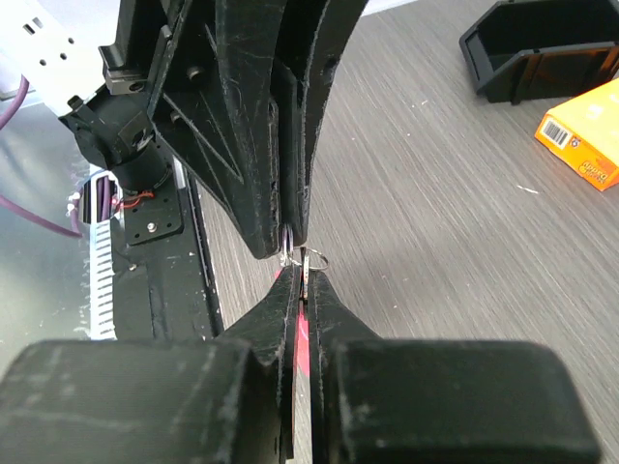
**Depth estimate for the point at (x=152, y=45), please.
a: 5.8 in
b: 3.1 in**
a

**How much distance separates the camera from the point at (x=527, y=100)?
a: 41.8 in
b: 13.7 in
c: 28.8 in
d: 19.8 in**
d

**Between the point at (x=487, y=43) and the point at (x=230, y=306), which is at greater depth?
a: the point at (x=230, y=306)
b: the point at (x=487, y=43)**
b

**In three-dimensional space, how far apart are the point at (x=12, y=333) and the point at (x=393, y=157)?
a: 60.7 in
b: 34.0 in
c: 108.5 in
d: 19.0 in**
d

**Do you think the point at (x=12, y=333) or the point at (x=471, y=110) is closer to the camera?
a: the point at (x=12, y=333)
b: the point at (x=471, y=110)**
a

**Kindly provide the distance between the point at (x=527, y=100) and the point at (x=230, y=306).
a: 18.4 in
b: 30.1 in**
a

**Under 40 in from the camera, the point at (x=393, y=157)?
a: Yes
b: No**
a

